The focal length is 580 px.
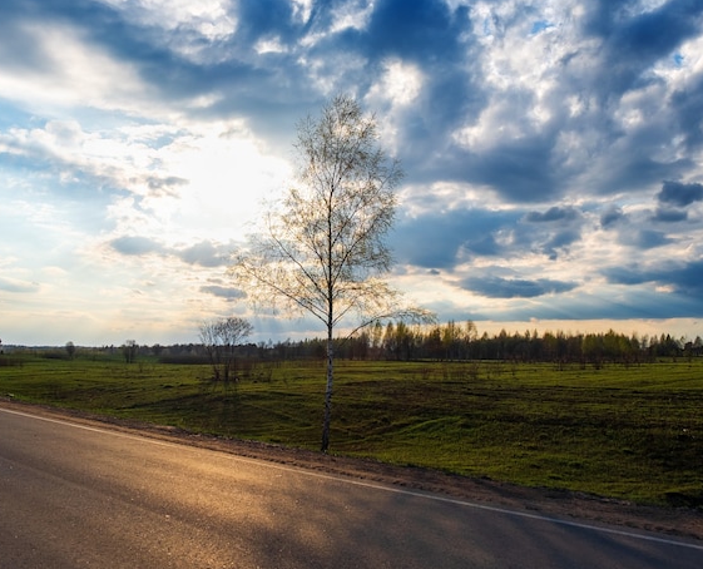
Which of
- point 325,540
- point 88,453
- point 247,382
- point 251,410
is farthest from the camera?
point 247,382

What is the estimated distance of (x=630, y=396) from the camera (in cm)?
3563

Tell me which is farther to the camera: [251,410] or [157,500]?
[251,410]

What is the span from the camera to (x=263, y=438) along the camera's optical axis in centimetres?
2816

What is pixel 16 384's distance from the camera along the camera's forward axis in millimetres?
53321

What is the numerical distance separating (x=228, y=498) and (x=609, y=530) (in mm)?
5908

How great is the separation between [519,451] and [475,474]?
285 inches

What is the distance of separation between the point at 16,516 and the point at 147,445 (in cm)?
685

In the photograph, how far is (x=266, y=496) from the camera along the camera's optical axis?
979 centimetres

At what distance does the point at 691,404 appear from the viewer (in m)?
31.5

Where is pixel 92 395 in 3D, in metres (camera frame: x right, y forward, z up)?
(-20.46, 46.06, -8.77)

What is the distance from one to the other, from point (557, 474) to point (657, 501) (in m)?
4.77

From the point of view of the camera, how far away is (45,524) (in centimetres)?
808

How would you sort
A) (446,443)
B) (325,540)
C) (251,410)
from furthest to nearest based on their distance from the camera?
(251,410)
(446,443)
(325,540)

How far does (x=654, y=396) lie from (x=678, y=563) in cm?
3212

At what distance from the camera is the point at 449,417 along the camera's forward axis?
99.3 ft

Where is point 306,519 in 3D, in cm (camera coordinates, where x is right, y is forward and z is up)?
(-65, 847, -340)

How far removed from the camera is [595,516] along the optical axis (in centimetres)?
950

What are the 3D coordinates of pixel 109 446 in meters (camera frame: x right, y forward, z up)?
(-6.11, 14.76, -4.10)

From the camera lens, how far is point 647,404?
105ft

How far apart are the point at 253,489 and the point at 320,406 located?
25.1m

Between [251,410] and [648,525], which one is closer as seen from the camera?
[648,525]
